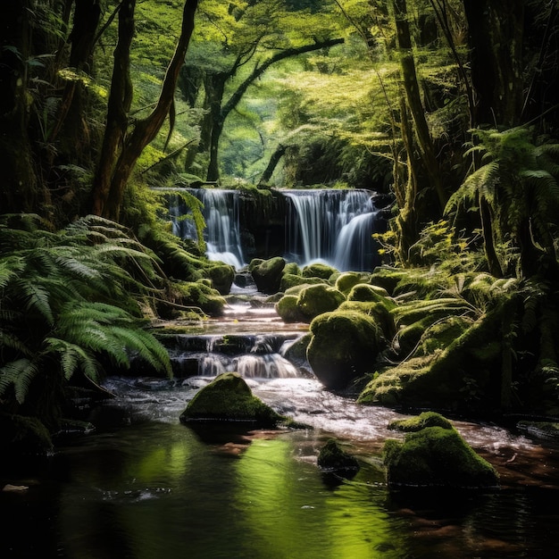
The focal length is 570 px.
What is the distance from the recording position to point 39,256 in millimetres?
4914

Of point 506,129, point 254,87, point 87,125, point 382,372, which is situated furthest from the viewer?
point 254,87

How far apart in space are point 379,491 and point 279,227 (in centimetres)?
1692

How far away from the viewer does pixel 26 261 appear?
4.90 m

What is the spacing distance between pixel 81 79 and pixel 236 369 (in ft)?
16.6

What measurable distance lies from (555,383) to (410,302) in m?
2.99

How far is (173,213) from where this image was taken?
18484mm

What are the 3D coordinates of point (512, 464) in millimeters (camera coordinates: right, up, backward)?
(2087, -1663, -5094)

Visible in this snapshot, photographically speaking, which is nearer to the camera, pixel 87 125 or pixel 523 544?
pixel 523 544

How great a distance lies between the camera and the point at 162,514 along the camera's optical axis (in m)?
3.93

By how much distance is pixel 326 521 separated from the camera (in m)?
3.85

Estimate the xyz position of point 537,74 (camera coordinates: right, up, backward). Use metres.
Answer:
(4.07, 3.24, -8.98)

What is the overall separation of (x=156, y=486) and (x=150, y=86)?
543 inches

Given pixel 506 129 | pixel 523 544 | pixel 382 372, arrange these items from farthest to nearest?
pixel 382 372 → pixel 506 129 → pixel 523 544

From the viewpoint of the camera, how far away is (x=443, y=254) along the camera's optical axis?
31.1 ft

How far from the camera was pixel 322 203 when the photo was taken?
2064cm

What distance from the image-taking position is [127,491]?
4.37 meters

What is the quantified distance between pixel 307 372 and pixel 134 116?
5.28 metres

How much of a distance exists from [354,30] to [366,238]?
22.3 ft

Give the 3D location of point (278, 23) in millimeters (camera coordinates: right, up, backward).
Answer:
(-51, 9661, -21438)

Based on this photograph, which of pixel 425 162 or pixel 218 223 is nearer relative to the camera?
pixel 425 162

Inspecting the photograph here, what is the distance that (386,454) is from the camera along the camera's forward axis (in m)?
4.95
